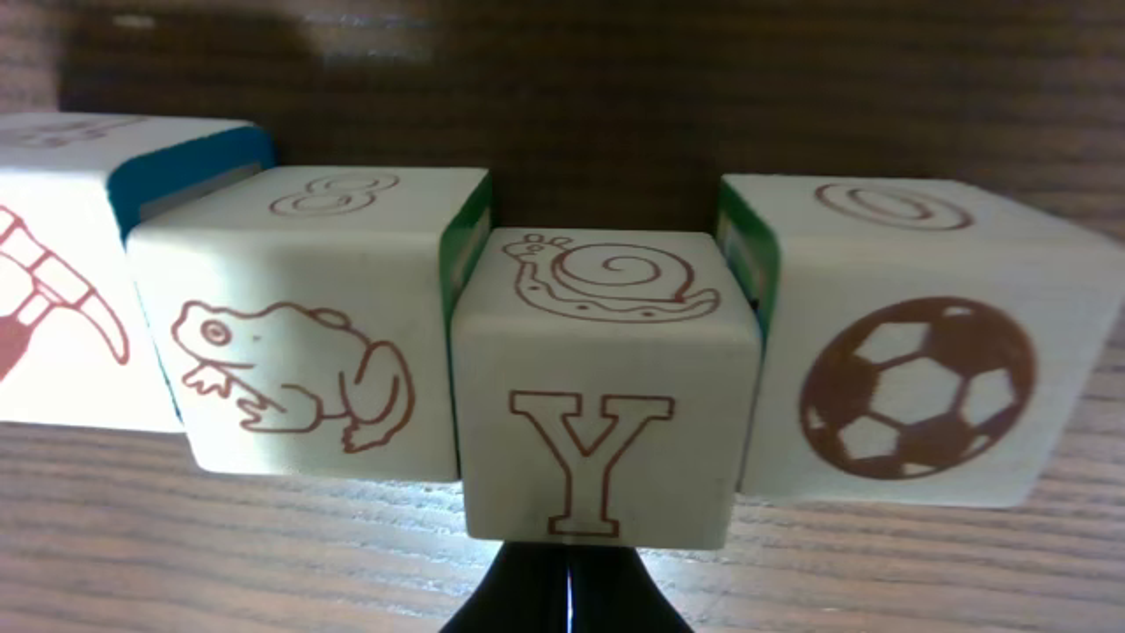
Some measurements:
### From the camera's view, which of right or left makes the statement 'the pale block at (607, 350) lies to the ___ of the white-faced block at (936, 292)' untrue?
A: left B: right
B

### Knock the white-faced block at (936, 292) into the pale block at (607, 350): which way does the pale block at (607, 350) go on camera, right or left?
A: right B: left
B

